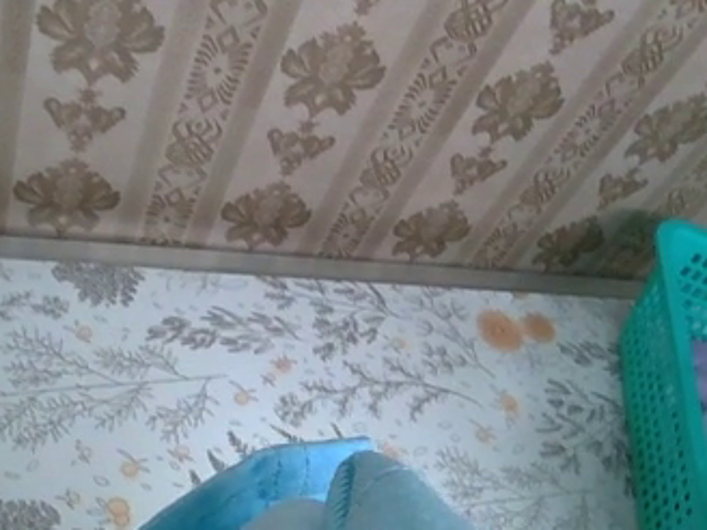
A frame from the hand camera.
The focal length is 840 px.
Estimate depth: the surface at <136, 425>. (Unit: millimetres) 498 mm from the camera.
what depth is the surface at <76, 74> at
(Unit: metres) The depth is 0.481 m.
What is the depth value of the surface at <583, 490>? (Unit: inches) The depth is 23.8 in.
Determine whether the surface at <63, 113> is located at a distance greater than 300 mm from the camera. yes
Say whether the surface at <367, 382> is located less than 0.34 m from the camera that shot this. no
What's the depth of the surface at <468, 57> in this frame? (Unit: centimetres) Around 54.1 cm.
